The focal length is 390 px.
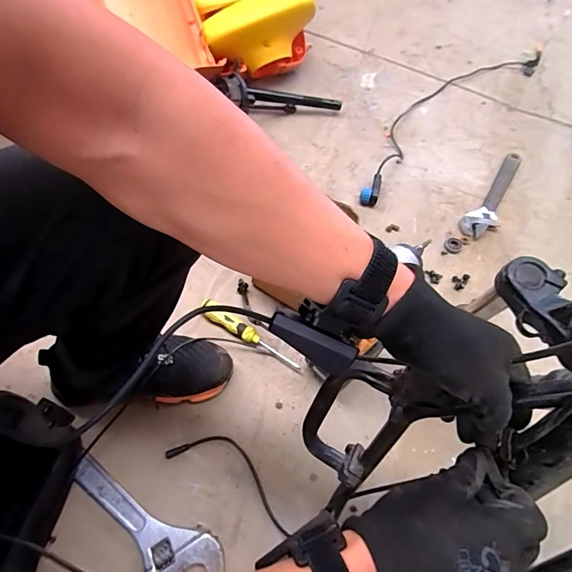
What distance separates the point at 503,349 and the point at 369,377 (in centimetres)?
12.1

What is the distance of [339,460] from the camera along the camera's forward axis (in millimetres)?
423

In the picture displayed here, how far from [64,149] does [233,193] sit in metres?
0.085

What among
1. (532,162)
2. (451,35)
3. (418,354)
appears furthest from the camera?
(451,35)

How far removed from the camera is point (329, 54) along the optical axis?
115.0 cm

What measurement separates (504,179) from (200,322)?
75.4 centimetres

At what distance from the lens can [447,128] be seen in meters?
0.983

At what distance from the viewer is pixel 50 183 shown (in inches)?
9.96

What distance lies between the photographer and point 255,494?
57.4 cm

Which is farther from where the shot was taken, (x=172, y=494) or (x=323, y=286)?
(x=172, y=494)

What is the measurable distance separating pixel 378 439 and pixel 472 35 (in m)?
1.250

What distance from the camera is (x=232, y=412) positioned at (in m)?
0.631

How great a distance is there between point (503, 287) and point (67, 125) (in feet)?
1.184

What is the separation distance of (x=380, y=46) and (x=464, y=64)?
254mm

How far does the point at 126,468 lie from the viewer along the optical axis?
22.72 inches

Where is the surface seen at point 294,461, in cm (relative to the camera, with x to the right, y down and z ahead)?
(1.2, 26.8, 60.0)

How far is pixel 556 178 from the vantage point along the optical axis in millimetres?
915

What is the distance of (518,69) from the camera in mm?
1129

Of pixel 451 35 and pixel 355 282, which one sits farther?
pixel 451 35

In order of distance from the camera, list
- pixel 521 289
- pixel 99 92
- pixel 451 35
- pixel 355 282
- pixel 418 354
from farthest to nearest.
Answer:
pixel 451 35, pixel 521 289, pixel 418 354, pixel 355 282, pixel 99 92

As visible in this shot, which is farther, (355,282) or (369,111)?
(369,111)

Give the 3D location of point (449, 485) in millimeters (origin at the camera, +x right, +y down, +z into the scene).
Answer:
(121, 147, 291)

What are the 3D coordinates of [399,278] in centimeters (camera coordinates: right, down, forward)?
(7.5, -0.5, 26.2)
